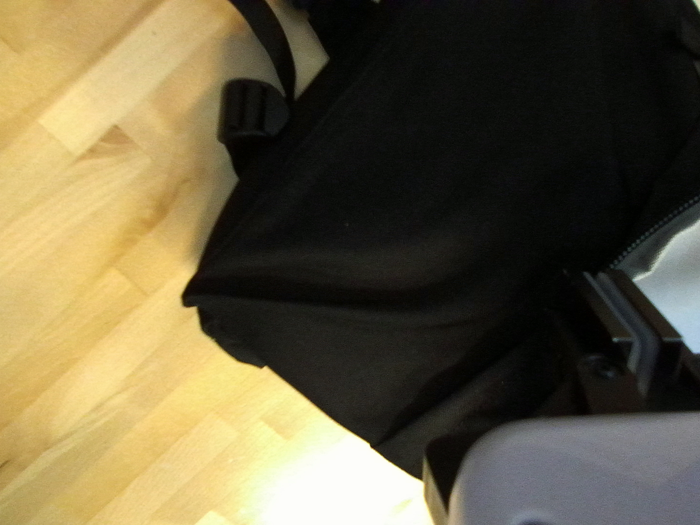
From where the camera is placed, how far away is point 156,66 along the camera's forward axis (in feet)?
1.013

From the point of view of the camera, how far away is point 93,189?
0.319m

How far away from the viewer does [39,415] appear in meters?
0.347

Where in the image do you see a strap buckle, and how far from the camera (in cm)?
(251, 113), 28.7 cm

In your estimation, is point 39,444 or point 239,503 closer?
point 39,444

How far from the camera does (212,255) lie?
0.301 meters

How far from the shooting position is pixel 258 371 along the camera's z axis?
14.19 inches

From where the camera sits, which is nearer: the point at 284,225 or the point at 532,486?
the point at 532,486

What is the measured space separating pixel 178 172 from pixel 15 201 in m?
0.093

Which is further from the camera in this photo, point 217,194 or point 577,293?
point 217,194

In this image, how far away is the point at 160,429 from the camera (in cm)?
36.0

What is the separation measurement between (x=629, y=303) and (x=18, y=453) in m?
0.383

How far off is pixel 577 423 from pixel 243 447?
332 millimetres

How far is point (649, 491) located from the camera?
0.217ft

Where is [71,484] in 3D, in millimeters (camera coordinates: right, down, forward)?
(-190, 152, 361)

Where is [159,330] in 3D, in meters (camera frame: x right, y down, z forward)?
(-0.124, 0.045, 0.344)

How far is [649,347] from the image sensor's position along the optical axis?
4.57 inches

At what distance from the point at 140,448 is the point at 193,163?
0.199 metres
